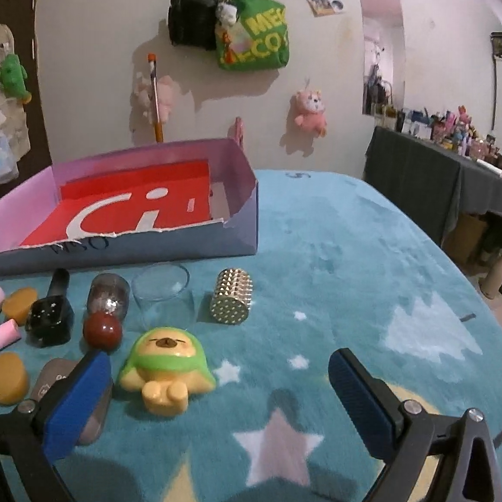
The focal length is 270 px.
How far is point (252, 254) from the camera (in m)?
0.23
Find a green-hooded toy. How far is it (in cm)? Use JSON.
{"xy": [166, 366], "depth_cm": 11.3}
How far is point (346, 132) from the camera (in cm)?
116.3
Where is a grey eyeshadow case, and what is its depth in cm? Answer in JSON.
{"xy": [58, 367], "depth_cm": 12.6}
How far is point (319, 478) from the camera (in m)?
0.09
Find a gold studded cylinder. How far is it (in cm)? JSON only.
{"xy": [231, 301], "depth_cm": 16.2}
